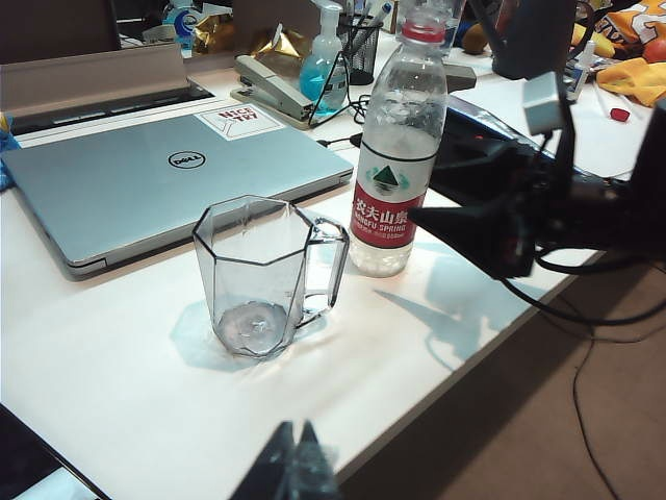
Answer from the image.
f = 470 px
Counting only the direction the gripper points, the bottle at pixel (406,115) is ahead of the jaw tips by 11.7 inches.
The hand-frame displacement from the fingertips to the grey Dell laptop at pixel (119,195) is 8.5 inches to the left, 3.9 inches down and 14.6 inches forward.
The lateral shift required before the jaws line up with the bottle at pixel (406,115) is 2.2 inches to the right.
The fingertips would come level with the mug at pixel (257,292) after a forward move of 7.6 inches.
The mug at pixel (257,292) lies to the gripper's left.
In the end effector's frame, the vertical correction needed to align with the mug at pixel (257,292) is 3.7 inches down.
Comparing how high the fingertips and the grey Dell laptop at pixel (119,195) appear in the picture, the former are lower.
